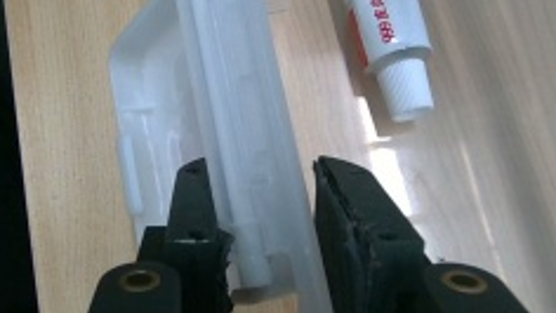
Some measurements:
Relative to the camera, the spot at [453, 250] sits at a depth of 17 cm.
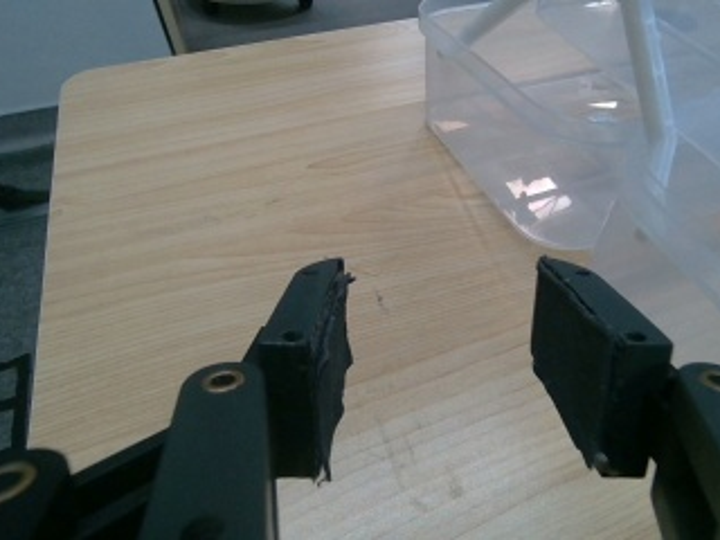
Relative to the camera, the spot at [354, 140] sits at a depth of 35 cm.
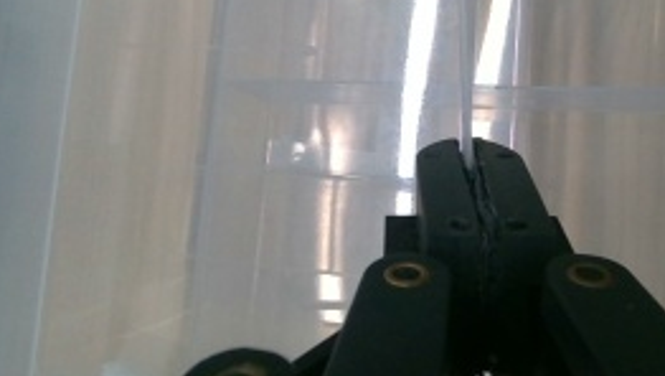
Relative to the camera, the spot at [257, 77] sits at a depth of 32 cm.
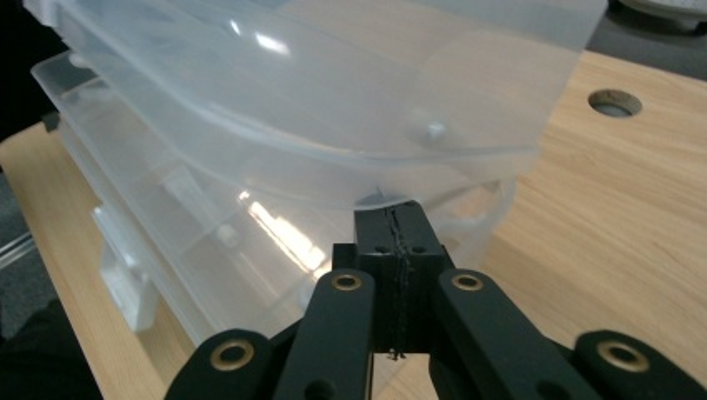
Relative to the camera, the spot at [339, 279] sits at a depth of 7 cm.
